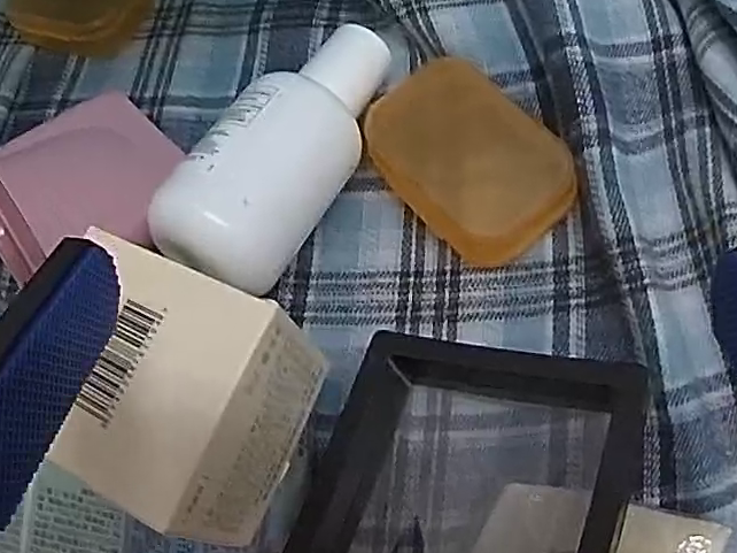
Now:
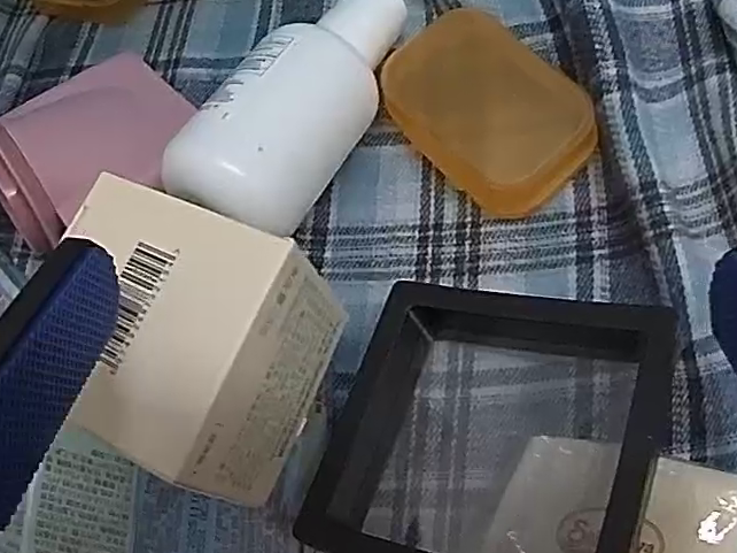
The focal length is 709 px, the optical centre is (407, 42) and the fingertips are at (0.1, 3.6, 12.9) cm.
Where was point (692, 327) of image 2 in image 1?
[665, 377]
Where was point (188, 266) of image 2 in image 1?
[175, 325]
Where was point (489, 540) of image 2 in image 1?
out of view
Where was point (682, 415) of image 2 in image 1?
[653, 461]
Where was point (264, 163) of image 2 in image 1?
[248, 215]
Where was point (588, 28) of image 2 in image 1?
[570, 81]
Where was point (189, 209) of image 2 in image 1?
[175, 268]
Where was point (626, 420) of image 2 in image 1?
[598, 467]
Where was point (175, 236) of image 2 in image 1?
[161, 294]
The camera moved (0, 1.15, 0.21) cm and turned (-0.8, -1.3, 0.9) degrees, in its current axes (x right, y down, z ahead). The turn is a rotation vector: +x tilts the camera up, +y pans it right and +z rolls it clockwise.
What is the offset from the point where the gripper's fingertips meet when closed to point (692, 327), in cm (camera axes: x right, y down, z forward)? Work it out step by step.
In image 1: (665, 377)
Lens distortion: too large to triangulate
Depth ≈ 15.1 cm
Right of the camera ≈ 6.9 cm
Down from the camera ≈ 6.9 cm
From the fingertips = (right, down, depth) − fingertips = (6.9, 6.9, 15.1) − (0.1, 3.6, 12.9) = (6.8, 3.3, 2.2) cm
Is that point where the fingertips would close? no
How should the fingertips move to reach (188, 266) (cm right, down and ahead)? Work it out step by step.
In image 1: (175, 325)
Lens distortion: too large to triangulate
Depth ≈ 12.3 cm
Right of the camera ≈ -4.1 cm
Down from the camera ≈ 4.2 cm
From the fingertips = (right, down, depth) − fingertips = (-4.1, 4.2, 12.3) − (0.1, 3.6, 12.9) = (-4.2, 0.6, -0.6) cm
Is that point where the fingertips would close? maybe
